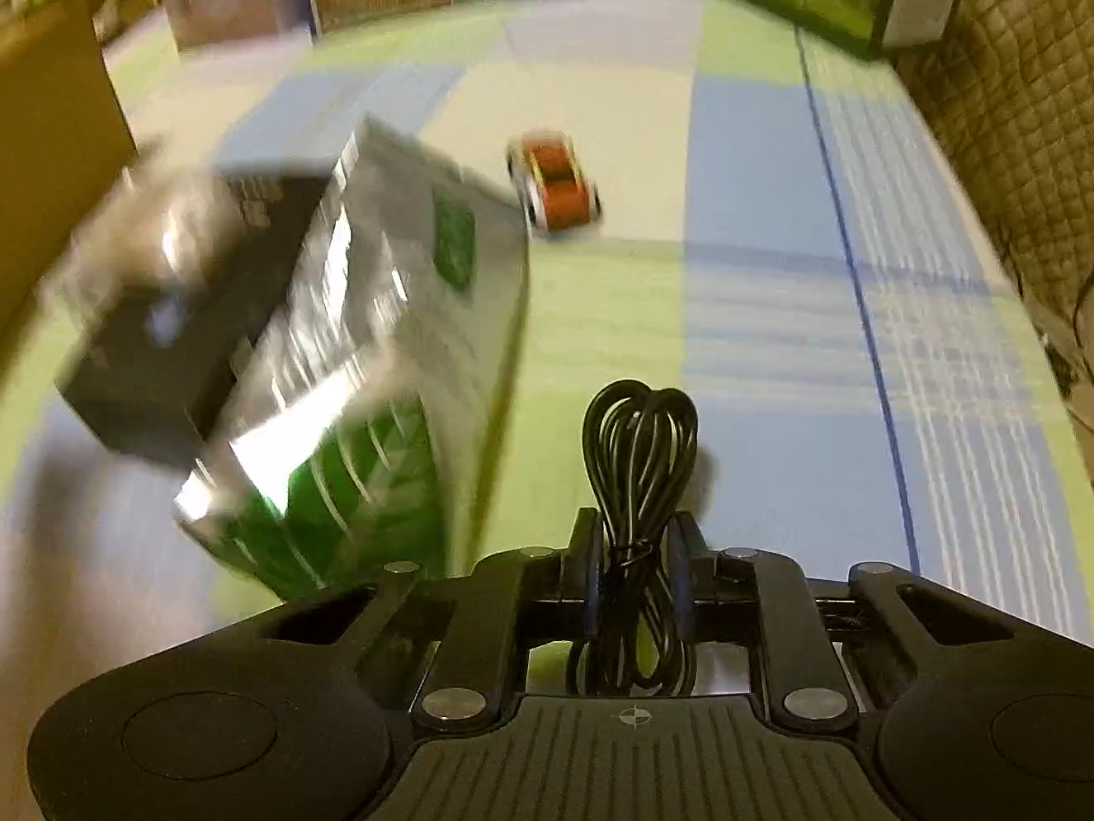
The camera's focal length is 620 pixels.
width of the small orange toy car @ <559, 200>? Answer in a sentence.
That'd be about 0.028 m.

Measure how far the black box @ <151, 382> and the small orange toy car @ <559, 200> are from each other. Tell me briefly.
About 0.174 m.

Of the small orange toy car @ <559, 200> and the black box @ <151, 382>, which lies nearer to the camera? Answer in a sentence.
The black box is the nearer one.

